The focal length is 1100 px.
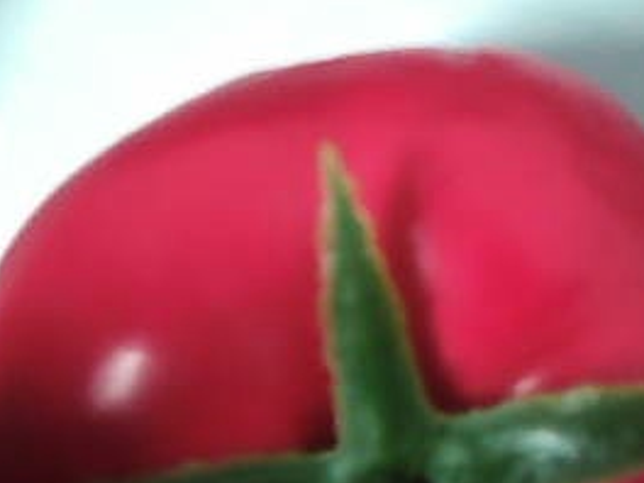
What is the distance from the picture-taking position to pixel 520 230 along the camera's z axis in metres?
0.09

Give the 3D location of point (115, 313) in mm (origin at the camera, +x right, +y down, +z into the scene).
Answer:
(-17, 6, 93)

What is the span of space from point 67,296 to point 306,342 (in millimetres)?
21

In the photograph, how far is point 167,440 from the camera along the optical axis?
0.296 ft

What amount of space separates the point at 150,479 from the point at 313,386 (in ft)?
0.05

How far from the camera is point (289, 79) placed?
0.10m

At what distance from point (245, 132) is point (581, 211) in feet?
0.10

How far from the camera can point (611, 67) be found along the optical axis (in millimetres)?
147

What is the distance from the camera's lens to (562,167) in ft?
0.31

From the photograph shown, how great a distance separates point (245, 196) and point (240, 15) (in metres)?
0.07

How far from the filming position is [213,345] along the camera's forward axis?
0.297ft

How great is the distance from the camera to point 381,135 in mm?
95

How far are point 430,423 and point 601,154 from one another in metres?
0.03

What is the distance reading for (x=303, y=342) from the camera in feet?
0.30

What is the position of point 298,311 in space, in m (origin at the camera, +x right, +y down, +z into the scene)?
(-0.002, 0.006, 0.091)

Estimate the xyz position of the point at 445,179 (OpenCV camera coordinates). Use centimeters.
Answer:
(1.0, -0.5, 9.3)

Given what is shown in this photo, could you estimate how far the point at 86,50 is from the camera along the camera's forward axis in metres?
0.16
